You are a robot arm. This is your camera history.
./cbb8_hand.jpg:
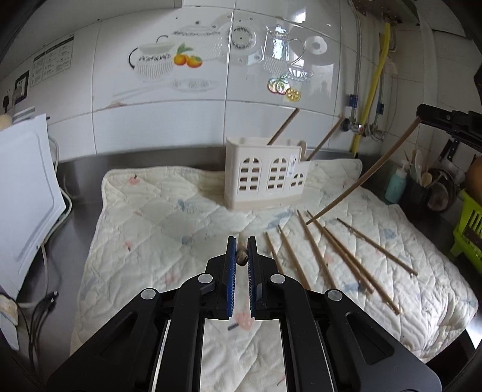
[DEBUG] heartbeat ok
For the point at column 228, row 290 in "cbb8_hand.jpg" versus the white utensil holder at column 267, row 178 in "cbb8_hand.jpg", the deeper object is the white utensil holder at column 267, row 178 in "cbb8_hand.jpg".
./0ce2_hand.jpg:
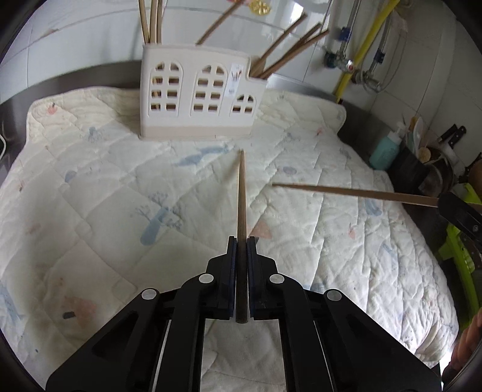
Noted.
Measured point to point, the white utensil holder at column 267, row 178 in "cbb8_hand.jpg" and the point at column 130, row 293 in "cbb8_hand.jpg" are 322 mm apart.
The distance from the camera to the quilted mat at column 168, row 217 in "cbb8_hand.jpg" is 348 mm.
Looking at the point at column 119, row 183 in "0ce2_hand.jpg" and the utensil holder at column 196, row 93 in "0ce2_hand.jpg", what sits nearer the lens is the point at column 119, row 183 in "0ce2_hand.jpg".
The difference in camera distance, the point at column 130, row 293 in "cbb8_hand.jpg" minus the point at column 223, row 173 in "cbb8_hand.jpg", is -228 mm.
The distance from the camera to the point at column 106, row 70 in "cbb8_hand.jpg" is 262 mm.
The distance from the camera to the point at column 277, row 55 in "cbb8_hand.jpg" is 361 mm.
